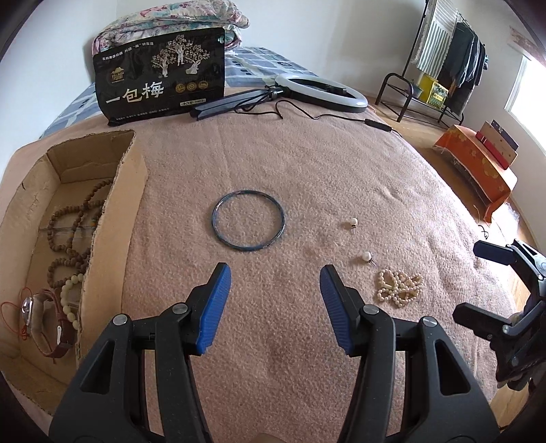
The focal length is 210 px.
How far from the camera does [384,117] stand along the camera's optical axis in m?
1.40

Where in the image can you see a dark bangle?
[248, 220]

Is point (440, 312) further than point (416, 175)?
No

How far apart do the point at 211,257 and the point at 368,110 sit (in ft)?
1.78

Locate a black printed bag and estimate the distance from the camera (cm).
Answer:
[160,78], 25.4 cm

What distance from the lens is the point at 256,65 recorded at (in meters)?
0.65

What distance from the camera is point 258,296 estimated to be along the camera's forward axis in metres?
0.15

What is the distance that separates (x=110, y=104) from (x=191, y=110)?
158 mm

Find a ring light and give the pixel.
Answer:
[320,90]

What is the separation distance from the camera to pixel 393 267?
0.612ft

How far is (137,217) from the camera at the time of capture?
0.584ft

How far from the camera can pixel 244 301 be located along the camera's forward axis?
0.490ft

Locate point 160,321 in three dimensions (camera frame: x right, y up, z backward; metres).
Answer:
(-0.044, -0.041, -0.065)

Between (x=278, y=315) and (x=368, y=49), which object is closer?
(x=278, y=315)

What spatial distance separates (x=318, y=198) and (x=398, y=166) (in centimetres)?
19.1

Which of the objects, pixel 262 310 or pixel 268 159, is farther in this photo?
pixel 268 159

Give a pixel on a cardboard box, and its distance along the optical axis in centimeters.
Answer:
(112, 218), 12.0 centimeters

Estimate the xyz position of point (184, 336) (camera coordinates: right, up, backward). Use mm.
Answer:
(-34, -46, -64)

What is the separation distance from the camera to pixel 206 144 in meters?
0.26

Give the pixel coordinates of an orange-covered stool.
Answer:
(477,164)

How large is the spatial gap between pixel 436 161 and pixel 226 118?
1469 mm

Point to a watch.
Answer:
(41, 307)

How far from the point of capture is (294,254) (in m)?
0.18
